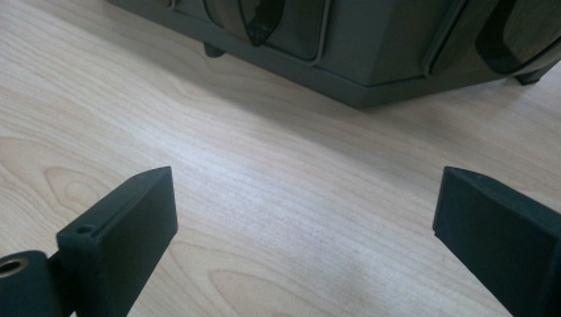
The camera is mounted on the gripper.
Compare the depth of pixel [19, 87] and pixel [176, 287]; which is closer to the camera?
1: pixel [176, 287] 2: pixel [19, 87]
1
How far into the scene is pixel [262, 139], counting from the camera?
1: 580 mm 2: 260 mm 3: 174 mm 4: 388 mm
3
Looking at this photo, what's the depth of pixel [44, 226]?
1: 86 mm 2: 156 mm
2
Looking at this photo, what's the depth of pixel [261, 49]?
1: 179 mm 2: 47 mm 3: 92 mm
1
